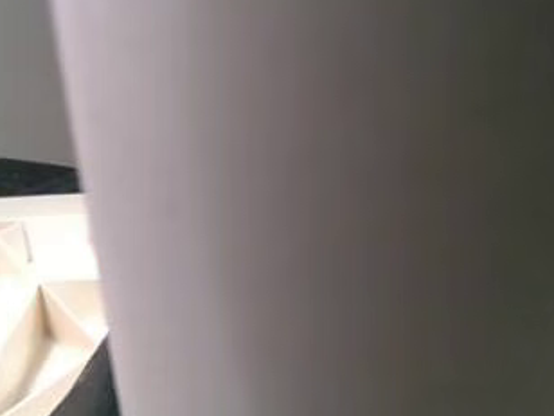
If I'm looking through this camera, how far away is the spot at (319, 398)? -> 2 inches
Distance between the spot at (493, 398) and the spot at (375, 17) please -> 1 inch
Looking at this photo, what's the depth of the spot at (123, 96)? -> 2 inches
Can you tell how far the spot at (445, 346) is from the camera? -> 2 inches
